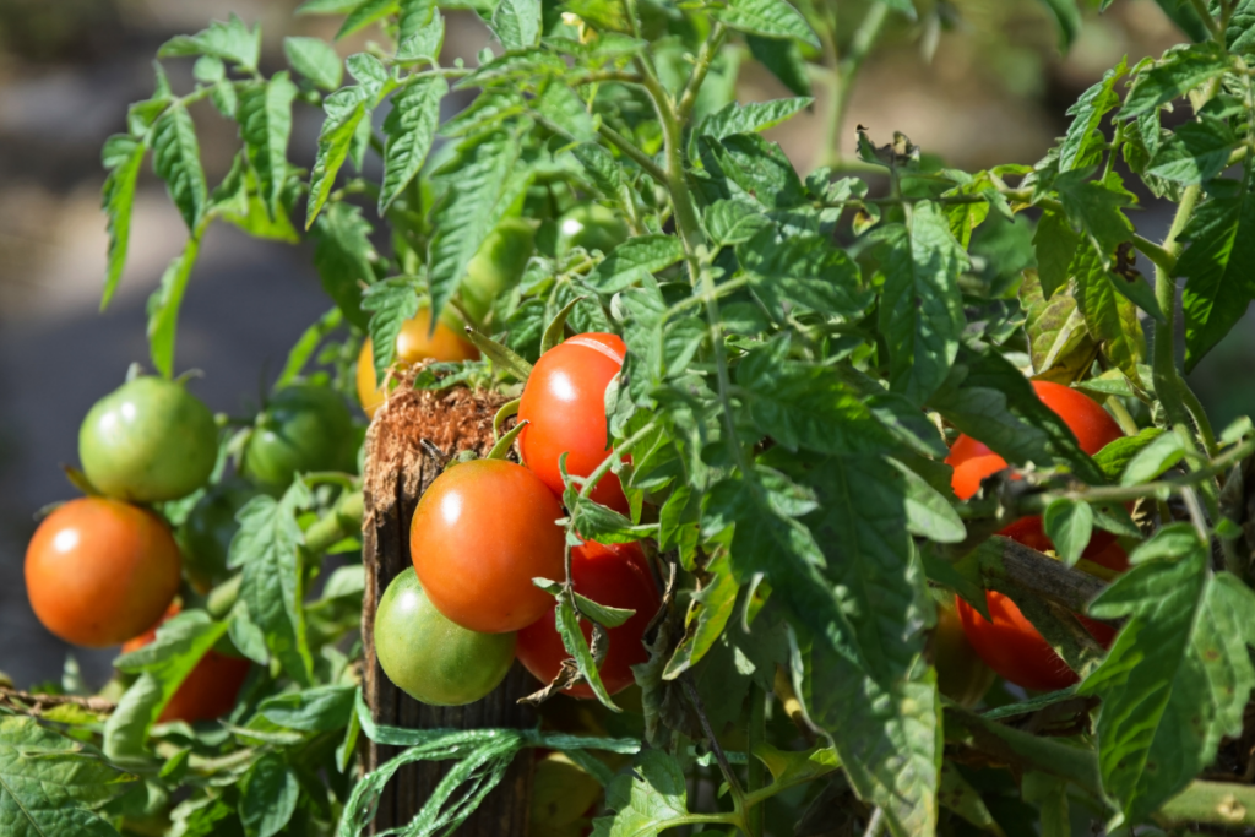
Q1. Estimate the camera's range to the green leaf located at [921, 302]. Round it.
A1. 47 centimeters

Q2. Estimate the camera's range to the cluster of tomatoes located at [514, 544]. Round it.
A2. 52 centimeters

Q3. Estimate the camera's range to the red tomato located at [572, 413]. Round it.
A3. 52 centimeters

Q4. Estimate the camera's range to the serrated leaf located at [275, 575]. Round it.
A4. 67 centimeters

